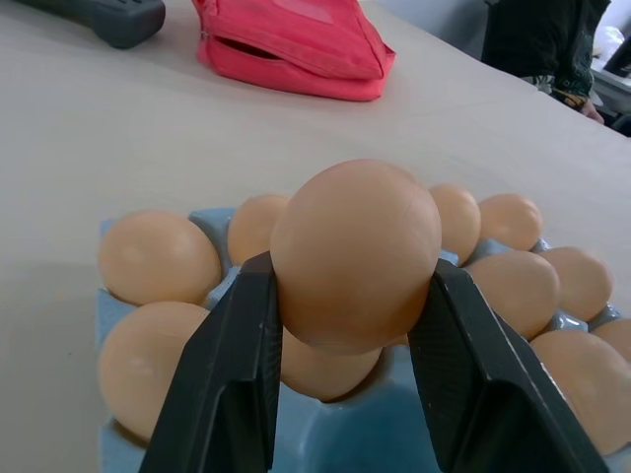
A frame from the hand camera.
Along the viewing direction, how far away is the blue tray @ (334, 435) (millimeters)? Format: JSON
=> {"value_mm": 119}
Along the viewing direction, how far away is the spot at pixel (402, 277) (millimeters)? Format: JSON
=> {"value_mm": 78}
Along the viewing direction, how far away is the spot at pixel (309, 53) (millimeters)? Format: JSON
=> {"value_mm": 353}
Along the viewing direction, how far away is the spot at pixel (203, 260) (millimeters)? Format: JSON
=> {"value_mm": 146}
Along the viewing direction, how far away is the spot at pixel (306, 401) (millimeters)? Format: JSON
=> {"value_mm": 108}
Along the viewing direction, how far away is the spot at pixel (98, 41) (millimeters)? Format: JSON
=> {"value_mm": 337}
